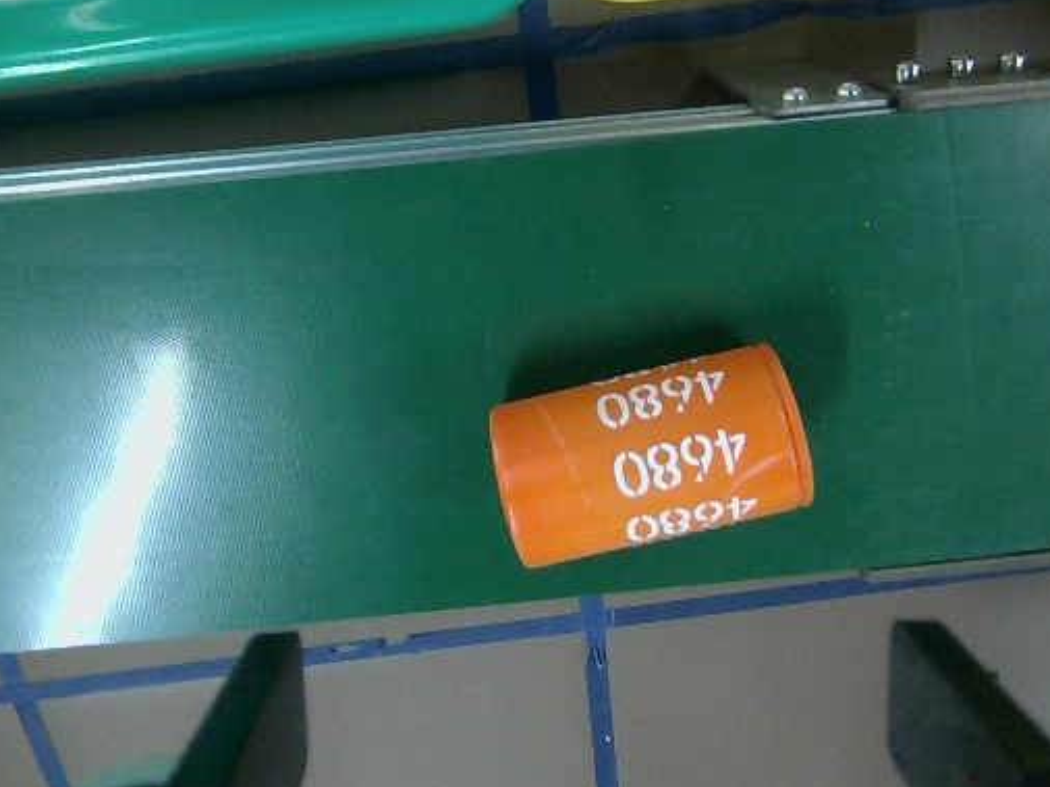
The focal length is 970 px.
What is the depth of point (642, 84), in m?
0.32
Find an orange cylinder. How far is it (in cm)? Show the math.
Location: (692, 445)
Opposite edges: (501, 491), (800, 420)
Size in pixels = √((800 − 501)² + (491 − 420)²) = 307 px
Actual size ≈ 8.0 cm
Distance from the camera = focal length × actual size / size in pixels = 970 × 8.0 / 307 = 25.3 cm
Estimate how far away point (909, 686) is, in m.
0.14
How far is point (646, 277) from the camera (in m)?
0.27
